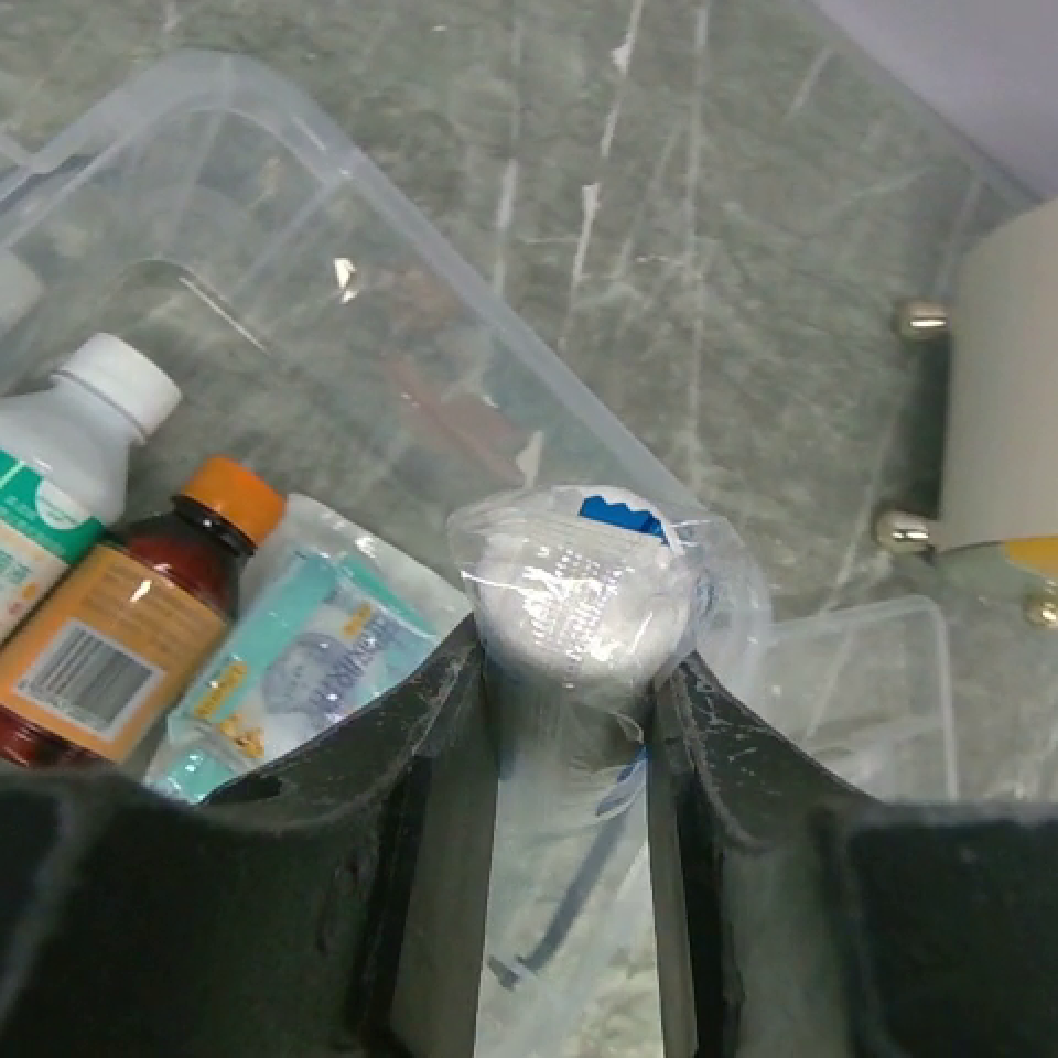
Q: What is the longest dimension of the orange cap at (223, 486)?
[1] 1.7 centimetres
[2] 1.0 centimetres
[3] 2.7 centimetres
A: 3
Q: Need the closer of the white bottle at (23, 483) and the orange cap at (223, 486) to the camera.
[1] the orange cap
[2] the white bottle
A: 2
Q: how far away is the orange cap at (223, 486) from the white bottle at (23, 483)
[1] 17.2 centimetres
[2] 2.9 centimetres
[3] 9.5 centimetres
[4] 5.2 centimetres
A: 4
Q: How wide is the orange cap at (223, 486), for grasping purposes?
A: 1.6 centimetres
